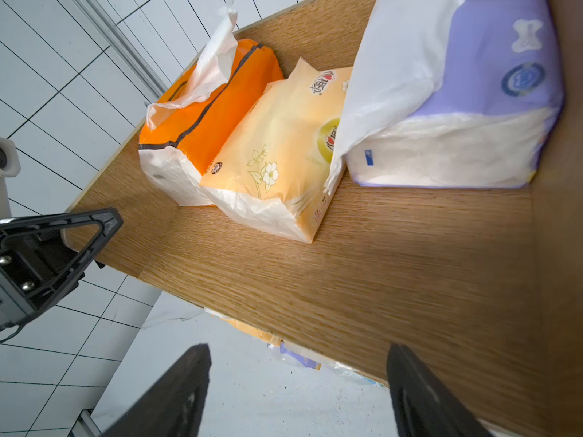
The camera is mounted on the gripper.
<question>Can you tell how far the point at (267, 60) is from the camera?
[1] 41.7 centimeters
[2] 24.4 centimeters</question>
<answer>2</answer>
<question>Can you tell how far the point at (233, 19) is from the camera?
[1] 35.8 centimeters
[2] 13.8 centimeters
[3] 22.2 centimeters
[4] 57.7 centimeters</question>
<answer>3</answer>
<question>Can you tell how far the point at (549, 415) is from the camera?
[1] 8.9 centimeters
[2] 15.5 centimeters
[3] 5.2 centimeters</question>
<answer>1</answer>
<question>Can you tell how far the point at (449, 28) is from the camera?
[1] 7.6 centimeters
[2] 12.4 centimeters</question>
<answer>2</answer>
